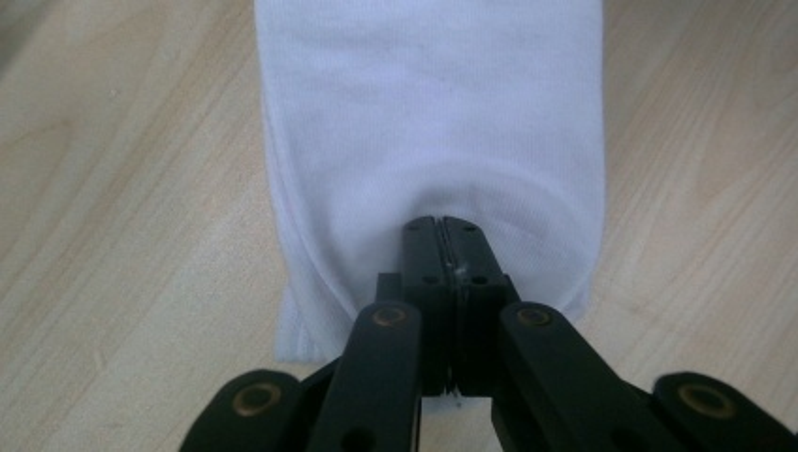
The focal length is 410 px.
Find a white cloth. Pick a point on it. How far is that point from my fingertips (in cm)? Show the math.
Where the fingertips would meet: at (434, 253), depth ≈ 11.4 cm
White cloth: at (424, 121), depth ≈ 11.0 cm
Forward = object depth - fingertip depth = 11.0 - 11.4 = -0.4 cm
Right of the fingertips ≈ -0.3 cm
Down from the fingertips ≈ -3.6 cm
Total distance = √(forward² + right² + down²) = √((-0.4)² + (-0.3)² + (-3.6)²) = 3.6 cm
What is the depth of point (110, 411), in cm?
11.2
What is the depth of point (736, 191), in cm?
13.4
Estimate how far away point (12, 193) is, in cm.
11.0
